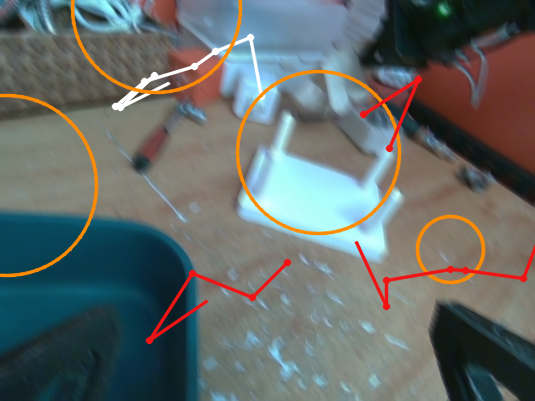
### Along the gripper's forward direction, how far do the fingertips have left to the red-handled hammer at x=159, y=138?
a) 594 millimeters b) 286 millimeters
b)

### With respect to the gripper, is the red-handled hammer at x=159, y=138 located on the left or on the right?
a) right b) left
b)

